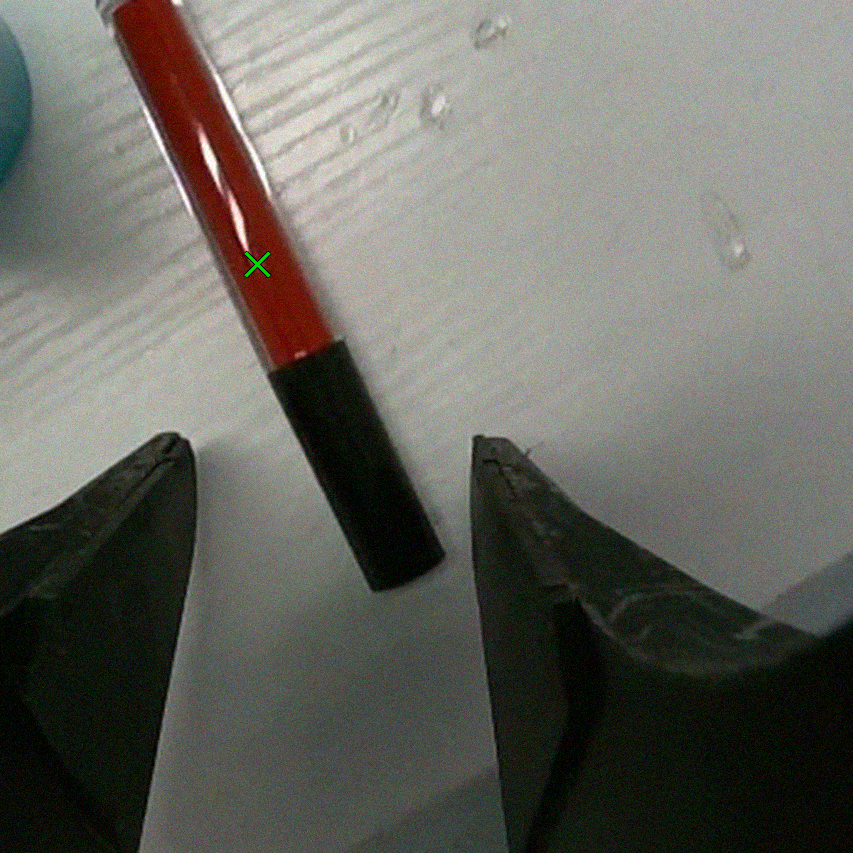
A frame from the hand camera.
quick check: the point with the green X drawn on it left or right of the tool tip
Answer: Left for the point with the green X drawn on it.
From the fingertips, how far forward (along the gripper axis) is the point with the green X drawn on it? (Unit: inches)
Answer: 1.1 in forward.
